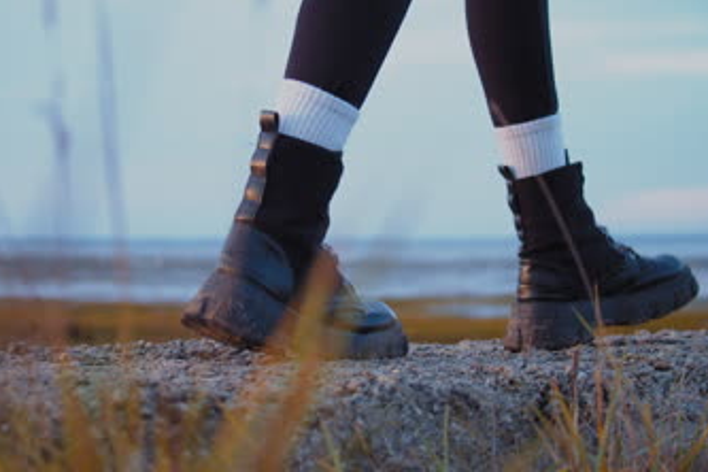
Question: The black boot seen at (x=288, y=260) and the boot strap seen at (x=258, y=166): which is the larger item?
1. the black boot
2. the boot strap
Answer: 1

Question: how long is the boot sole seen at (x=275, y=324) actually, not in the image
1. 0.67 metres
2. 0.16 metres
3. 0.25 metres
4. 0.41 metres
Answer: 3

